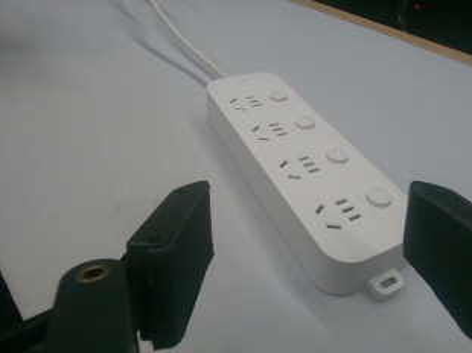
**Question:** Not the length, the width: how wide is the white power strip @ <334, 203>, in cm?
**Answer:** 7.1cm

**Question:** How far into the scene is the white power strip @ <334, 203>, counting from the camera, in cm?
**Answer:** 17.9cm

